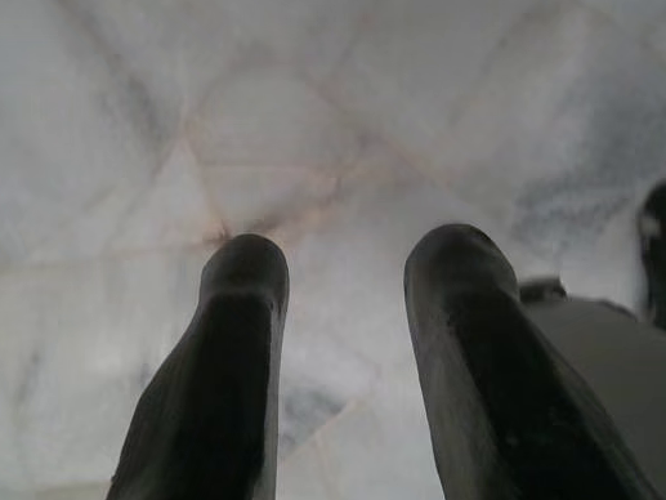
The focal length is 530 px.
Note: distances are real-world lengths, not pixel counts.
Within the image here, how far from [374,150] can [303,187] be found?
0.087m

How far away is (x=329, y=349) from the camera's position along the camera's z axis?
1.987 feet

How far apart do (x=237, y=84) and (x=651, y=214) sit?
1.503 ft

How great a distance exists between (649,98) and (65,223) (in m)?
0.656

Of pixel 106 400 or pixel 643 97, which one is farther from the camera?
pixel 106 400

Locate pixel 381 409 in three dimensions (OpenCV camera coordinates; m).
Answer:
(0.056, 0.182, 0.609)

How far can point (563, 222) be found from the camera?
0.567 m

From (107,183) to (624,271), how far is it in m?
0.581

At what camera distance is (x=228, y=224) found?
0.594 m

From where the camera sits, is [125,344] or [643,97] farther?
[125,344]

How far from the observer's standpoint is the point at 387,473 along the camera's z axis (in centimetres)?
62.1

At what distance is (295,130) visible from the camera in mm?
571

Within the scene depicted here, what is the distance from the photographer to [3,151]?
1.964 ft

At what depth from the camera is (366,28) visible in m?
0.547

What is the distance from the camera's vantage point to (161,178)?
591mm

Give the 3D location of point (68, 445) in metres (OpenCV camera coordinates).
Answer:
(-0.337, 0.249, 0.658)

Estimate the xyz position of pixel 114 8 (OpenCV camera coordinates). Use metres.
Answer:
(-0.242, -0.267, 0.561)

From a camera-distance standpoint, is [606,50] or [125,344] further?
[125,344]

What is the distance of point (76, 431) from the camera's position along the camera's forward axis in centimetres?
65.4

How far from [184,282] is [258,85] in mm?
240

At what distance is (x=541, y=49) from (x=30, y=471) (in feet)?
2.601
